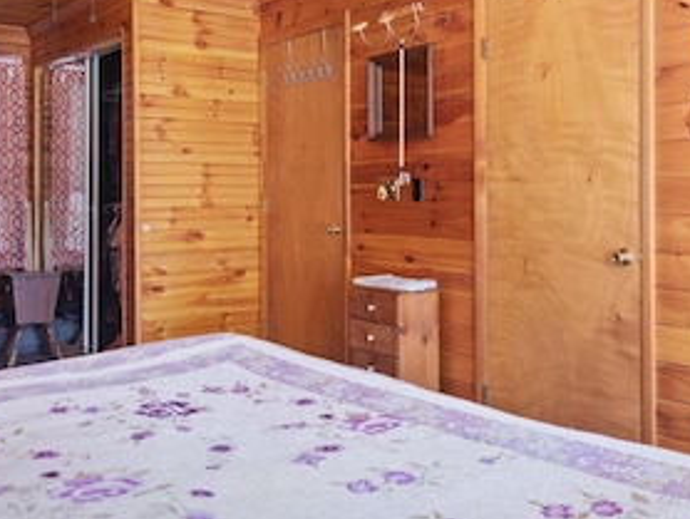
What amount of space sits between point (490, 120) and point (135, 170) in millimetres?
2114

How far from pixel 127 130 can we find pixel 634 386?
10.2 ft

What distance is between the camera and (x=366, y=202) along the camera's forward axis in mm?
4233

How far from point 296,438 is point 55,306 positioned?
460cm

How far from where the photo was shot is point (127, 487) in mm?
1228

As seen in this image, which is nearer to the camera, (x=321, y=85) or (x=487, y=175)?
(x=487, y=175)

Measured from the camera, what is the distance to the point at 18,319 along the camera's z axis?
543cm

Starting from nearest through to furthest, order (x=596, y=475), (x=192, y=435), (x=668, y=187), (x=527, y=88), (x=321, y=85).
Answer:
1. (x=596, y=475)
2. (x=192, y=435)
3. (x=668, y=187)
4. (x=527, y=88)
5. (x=321, y=85)

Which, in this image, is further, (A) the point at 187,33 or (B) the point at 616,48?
(A) the point at 187,33

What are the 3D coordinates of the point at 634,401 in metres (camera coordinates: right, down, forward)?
(1.06, 0.51, 2.95)

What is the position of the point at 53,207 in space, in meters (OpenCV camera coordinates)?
(-2.18, -0.40, 6.02)

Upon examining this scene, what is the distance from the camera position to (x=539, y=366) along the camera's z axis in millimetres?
3300

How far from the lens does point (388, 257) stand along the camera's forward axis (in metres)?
4.11

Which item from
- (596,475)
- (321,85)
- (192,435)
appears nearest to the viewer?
(596,475)

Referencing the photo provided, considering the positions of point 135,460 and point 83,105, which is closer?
point 135,460

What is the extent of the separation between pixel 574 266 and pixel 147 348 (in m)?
1.73

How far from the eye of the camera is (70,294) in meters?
6.08

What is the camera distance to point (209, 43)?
4723 mm

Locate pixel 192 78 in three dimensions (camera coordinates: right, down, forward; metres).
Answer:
(-0.90, -1.08, 4.67)

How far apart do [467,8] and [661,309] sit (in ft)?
5.24

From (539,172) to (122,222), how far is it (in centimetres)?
263

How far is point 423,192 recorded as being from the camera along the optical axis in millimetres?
3866

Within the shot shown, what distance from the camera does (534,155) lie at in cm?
328
